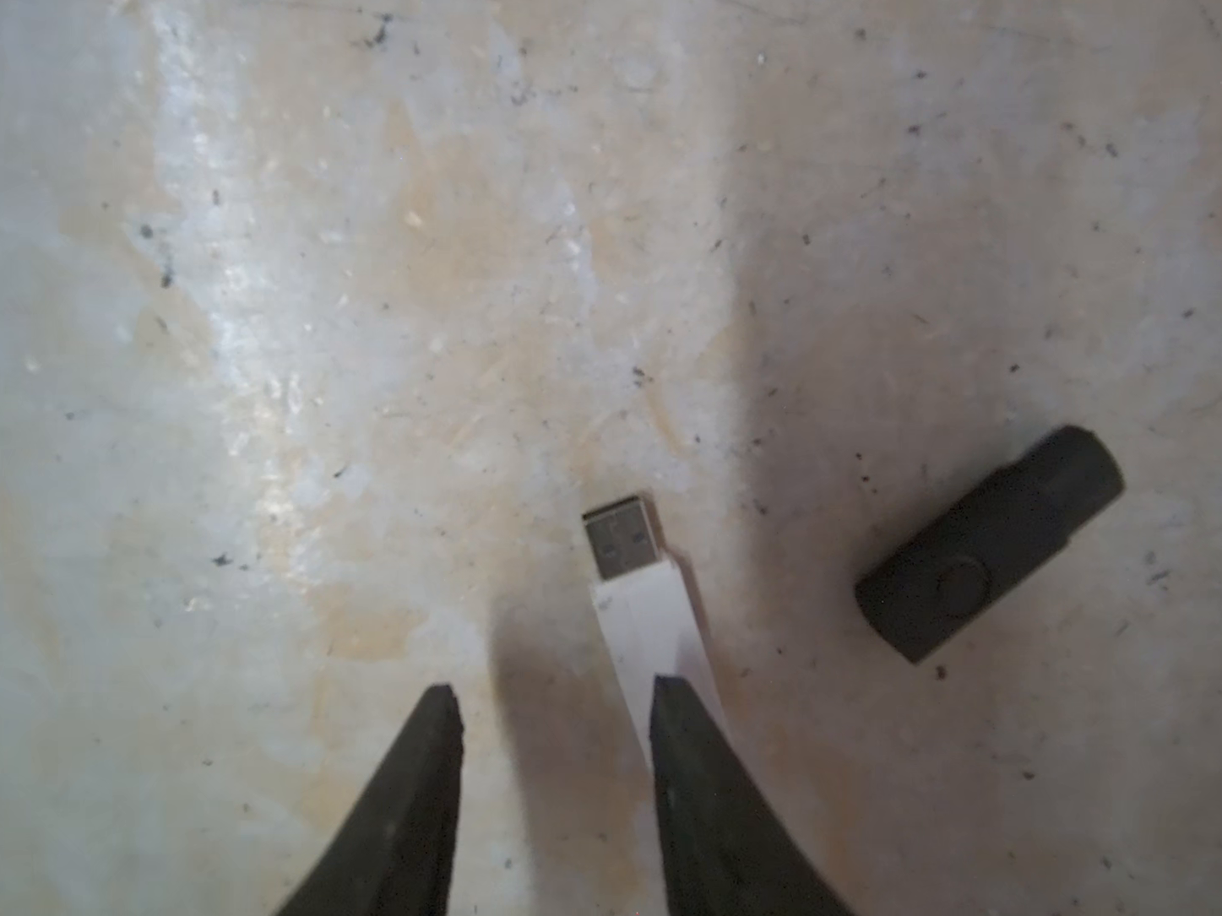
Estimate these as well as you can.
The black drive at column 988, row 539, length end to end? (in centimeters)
About 5.6 cm.
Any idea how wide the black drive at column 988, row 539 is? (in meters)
About 0.019 m.
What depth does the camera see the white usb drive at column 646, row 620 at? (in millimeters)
About 111 mm.
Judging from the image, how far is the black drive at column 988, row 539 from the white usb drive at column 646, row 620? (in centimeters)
About 6.8 cm.
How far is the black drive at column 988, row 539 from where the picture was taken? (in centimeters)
About 11.0 cm.
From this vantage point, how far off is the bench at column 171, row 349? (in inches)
About 4.0 in.
